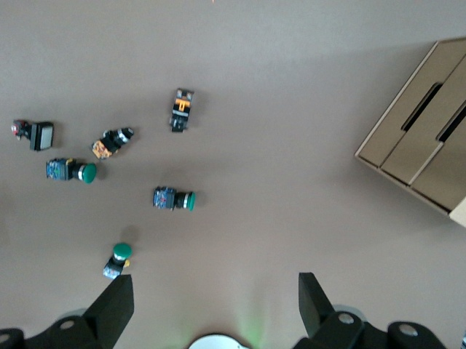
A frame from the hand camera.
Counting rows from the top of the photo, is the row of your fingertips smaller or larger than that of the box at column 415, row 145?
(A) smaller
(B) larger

(B) larger

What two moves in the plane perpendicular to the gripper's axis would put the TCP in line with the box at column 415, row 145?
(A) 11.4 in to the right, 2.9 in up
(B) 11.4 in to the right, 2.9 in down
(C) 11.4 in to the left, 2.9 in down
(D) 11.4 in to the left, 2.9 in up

(A) 11.4 in to the right, 2.9 in up

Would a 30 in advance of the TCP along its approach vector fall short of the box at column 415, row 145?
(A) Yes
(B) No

(B) No

